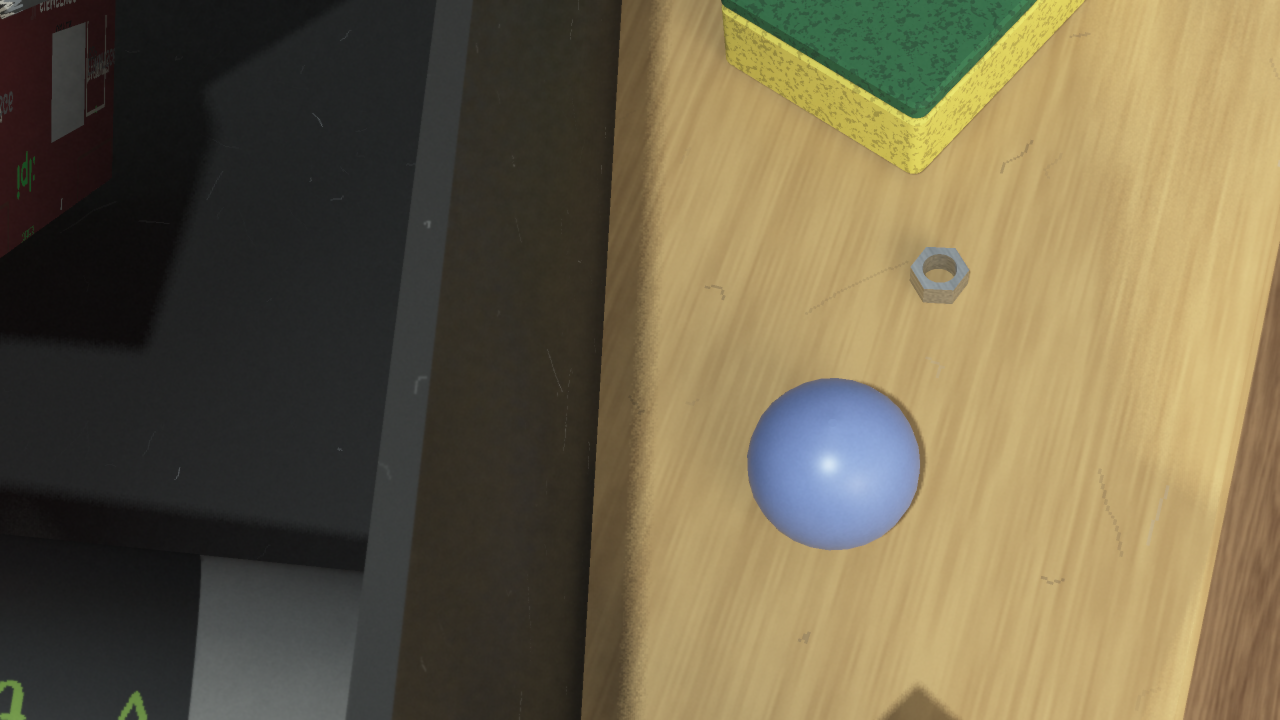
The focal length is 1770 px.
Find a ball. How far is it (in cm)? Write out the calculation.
Location: (833, 464)
Opposite edges: (747, 464), (919, 464)
Apparent size = 919 - 747 = 172 px
Physical size ≈ 3.9 cm
Depth = focal length · physical size / apparent size = 1770 · 3.9 / 172 = 40.1 cm
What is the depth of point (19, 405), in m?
0.461
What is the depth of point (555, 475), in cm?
37.4
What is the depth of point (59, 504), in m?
0.445
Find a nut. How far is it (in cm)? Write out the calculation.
Location: (943, 262)
Opposite edges: (910, 275), (968, 275)
Apparent size = 968 - 910 = 58 px
Physical size ≈ 1.5 cm
Depth = focal length · physical size / apparent size = 1770 · 1.5 / 58 = 45.8 cm
